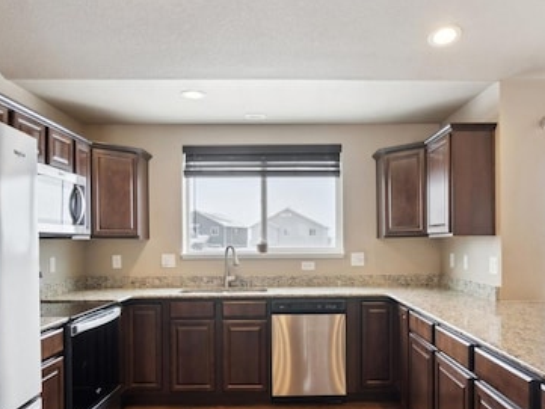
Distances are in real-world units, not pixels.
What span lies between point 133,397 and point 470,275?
291 centimetres

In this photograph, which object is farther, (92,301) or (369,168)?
(369,168)

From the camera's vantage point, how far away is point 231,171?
4.11 m

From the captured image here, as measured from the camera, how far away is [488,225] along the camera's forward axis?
2828mm

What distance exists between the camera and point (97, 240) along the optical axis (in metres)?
4.07

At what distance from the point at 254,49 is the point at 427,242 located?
240 centimetres

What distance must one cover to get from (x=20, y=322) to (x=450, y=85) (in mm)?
2945

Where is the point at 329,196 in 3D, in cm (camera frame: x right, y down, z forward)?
(58, -6, 411)

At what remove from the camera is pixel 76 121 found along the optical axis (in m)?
4.02

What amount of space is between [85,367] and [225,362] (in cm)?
109

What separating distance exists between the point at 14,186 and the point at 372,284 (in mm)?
3071

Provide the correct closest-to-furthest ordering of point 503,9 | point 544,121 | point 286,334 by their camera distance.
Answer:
point 503,9, point 544,121, point 286,334

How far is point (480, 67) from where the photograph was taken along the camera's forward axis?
2.73 metres

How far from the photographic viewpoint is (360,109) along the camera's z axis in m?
3.62

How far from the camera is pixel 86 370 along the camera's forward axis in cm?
264

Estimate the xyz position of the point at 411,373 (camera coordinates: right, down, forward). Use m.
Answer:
(0.98, 1.19, 2.77)

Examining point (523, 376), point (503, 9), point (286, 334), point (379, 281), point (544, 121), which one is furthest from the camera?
point (379, 281)

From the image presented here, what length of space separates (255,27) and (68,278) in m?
2.67

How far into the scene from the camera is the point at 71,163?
328 centimetres

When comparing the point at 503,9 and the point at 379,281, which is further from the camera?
the point at 379,281

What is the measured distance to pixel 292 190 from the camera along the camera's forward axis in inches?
163

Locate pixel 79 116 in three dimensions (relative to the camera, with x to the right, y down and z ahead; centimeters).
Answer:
(-169, -75, 393)

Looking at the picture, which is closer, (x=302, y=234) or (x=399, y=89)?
(x=399, y=89)
